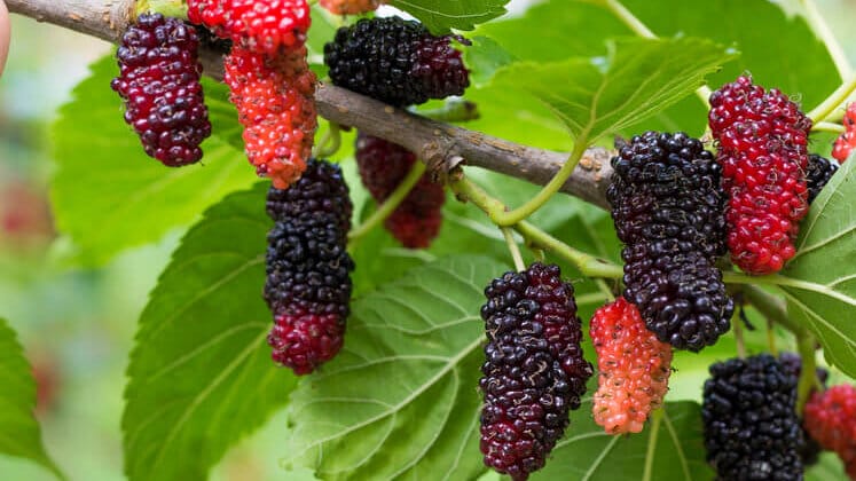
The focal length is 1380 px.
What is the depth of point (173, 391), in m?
0.241
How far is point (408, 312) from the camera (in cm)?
22.7
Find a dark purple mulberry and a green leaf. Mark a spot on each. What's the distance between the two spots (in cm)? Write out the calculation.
Dark purple mulberry: pixel (673, 237), depth ≈ 17.7 cm
Green leaf: pixel (615, 83), depth ≈ 17.3 cm
Difference across the image ≈ 2.1 cm
Depth difference = 17.7 - 17.3 = 0.4 cm
Total distance = √(difference across the image² + depth difference²) = √(2.1² + 0.4²) = 2.1 cm
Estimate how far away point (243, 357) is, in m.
0.243
